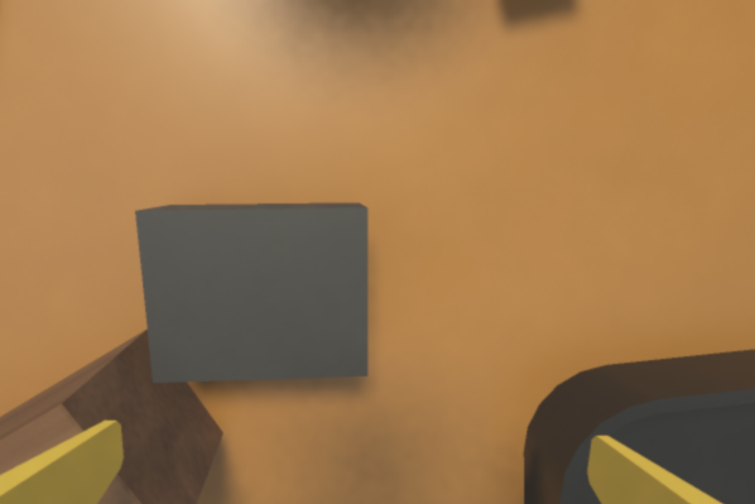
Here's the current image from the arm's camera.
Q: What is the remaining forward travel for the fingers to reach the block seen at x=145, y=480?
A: about 0.4 in
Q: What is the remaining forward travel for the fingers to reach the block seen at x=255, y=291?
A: about 1.4 in
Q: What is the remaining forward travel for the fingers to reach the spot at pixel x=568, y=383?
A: about 2.9 in
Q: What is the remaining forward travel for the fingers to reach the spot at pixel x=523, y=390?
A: about 3.0 in
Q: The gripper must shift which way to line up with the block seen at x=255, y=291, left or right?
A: left
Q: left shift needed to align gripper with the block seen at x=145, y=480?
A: yes
